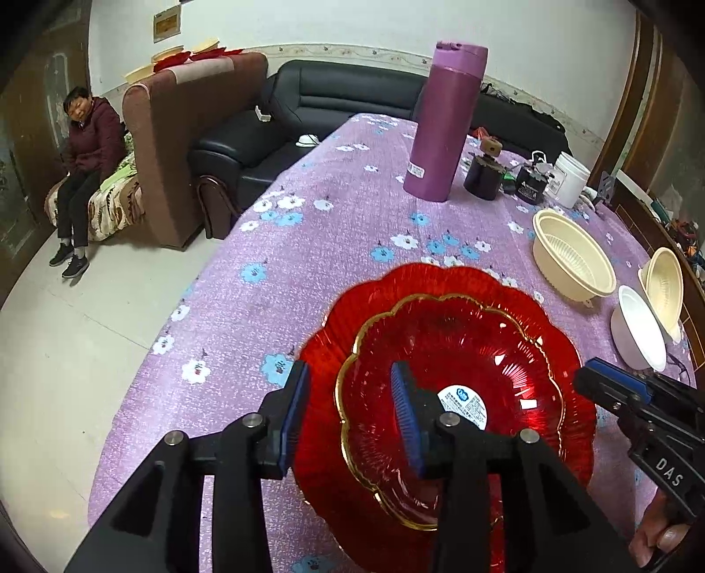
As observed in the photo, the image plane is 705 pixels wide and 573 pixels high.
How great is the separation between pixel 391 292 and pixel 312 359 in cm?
7.1

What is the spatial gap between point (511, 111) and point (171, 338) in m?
1.739

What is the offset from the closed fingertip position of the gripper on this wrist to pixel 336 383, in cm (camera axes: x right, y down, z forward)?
(-0.8, 1.2, 1.1)

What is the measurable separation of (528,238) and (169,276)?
56.48 inches

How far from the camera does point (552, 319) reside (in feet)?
0.768

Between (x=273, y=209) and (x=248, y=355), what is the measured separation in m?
0.168

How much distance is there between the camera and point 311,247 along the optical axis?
241 millimetres

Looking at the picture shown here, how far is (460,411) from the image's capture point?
163 mm

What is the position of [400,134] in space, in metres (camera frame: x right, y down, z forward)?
(0.105, -0.352, 0.507)

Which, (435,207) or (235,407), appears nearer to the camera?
(235,407)

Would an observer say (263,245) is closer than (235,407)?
No

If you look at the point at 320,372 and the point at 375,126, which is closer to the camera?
the point at 320,372

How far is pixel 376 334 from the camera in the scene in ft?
0.559

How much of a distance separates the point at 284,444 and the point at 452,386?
0.471ft

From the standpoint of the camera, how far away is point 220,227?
1.276 meters

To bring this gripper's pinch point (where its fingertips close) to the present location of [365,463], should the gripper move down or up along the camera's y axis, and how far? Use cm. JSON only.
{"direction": "down", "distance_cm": 4.4}

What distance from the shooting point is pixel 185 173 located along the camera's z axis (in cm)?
102.5

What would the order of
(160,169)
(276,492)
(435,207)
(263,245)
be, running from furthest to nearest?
(160,169) → (435,207) → (263,245) → (276,492)

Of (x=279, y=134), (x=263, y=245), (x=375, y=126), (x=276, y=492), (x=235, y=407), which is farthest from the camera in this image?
(x=279, y=134)

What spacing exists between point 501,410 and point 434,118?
1.003 ft

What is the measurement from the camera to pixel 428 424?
0.237ft

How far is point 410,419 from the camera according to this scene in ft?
0.249

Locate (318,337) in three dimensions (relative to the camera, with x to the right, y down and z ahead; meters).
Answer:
(-0.018, 0.022, 0.144)

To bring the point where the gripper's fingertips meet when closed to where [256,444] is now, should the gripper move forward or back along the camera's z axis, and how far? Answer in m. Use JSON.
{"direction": "back", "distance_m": 0.068}

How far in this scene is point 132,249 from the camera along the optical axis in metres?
1.219

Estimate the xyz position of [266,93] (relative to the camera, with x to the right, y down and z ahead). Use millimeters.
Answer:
(-495, -1176, 1190)

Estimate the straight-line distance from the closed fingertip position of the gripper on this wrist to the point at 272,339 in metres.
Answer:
0.073
